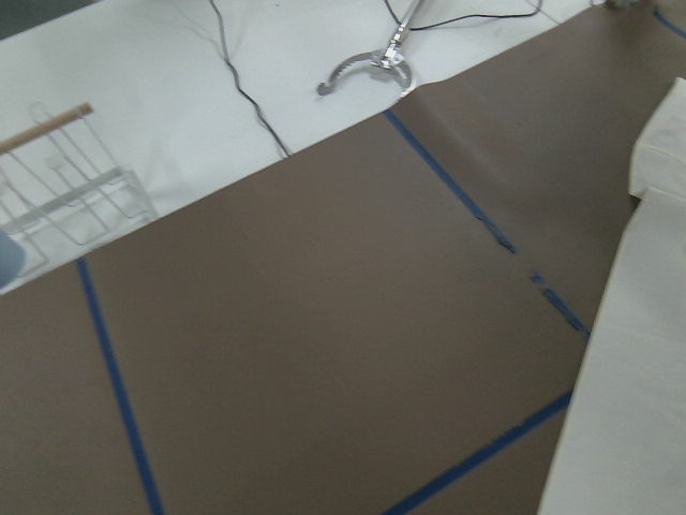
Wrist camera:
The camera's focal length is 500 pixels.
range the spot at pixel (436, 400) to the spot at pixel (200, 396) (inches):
8
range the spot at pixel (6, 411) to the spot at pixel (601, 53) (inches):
28
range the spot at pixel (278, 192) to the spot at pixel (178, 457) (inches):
10
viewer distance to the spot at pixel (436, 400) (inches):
16
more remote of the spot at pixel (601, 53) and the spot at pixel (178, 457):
spot at pixel (601, 53)
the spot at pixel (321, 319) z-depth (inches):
17
